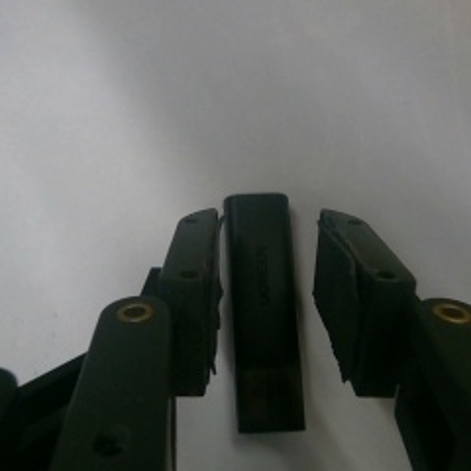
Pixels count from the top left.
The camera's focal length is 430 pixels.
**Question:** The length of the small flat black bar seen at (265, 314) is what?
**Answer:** Around 55 mm.

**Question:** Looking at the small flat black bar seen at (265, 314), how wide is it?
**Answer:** Around 16 mm.

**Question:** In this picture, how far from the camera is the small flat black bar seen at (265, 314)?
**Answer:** Around 107 mm.

